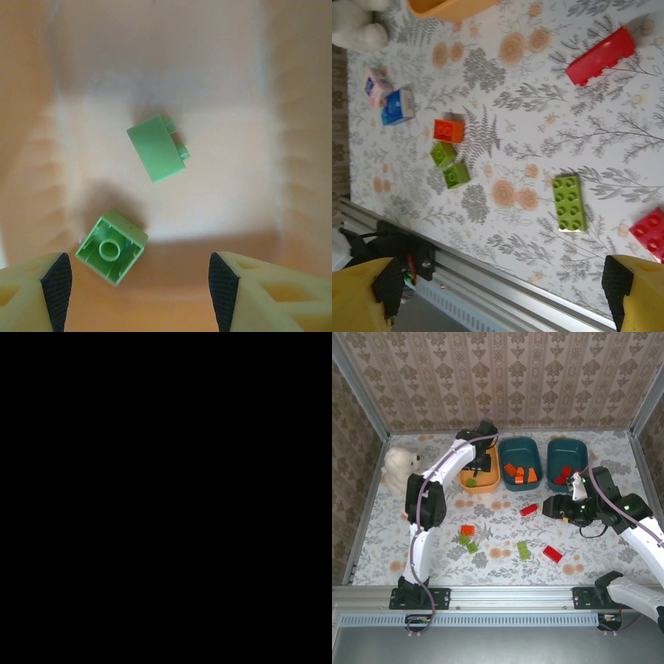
finger alignment to the orange tray @ (15,138) (cm; count right and down as positive): (-6, -2)
the orange tray @ (15,138) along-axis offset from the fingertips (cm): 6
